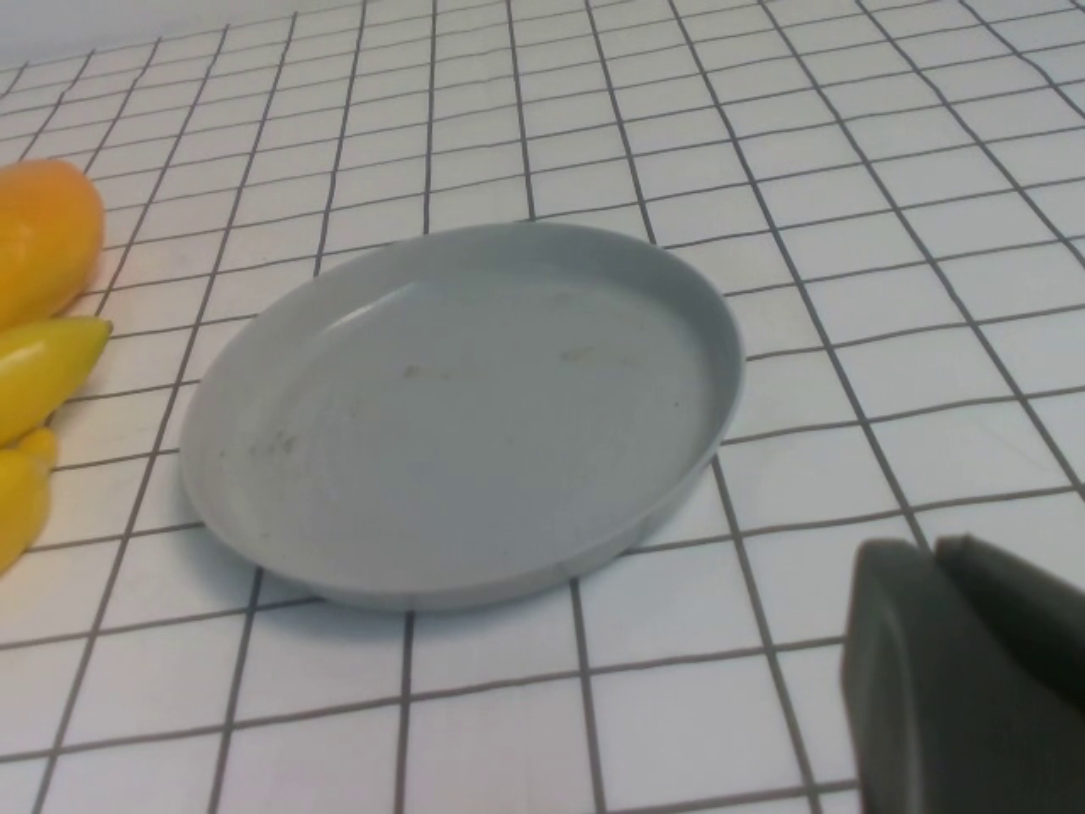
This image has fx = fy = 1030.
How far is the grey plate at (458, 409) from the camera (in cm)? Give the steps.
True size ≈ 18.6 cm
Opposite edges: (183, 480), (743, 356)
Size in the image = √((743 − 183)² + (480 − 356)²) = 574 px
Depth = focal length × true size / size in the image = 1030 × 18.6 / 574 = 33.4 cm
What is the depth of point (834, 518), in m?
0.30
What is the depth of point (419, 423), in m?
0.36
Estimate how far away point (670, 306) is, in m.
0.38
